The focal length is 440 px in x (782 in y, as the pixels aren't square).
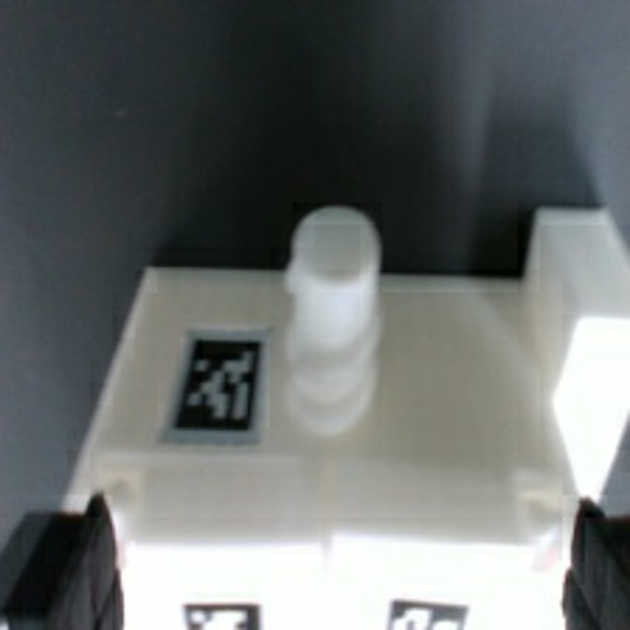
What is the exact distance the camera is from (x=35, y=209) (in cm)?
13.9

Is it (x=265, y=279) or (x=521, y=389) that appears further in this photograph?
(x=265, y=279)

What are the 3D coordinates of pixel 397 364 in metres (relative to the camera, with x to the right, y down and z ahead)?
(0.022, 0.008, 0.123)

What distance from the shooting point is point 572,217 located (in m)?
0.13

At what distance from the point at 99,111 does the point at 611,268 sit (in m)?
0.14

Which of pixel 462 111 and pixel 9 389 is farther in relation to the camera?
pixel 9 389

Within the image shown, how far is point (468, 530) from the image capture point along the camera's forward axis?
3.87 inches

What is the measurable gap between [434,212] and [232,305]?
0.210ft

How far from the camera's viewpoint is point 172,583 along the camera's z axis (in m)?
0.10

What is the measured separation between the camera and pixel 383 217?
136 mm

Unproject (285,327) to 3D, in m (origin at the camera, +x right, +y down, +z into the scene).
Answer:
(-0.010, 0.003, 0.131)

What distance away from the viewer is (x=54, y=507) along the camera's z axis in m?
0.19

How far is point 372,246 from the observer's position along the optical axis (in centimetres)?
10.4

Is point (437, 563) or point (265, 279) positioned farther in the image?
point (265, 279)

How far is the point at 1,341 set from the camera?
15.8 centimetres

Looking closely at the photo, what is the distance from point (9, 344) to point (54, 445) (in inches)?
1.17

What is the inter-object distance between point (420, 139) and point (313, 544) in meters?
0.07

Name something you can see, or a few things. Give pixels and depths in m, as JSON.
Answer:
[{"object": "short white peg", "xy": [333, 282], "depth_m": 0.099}]
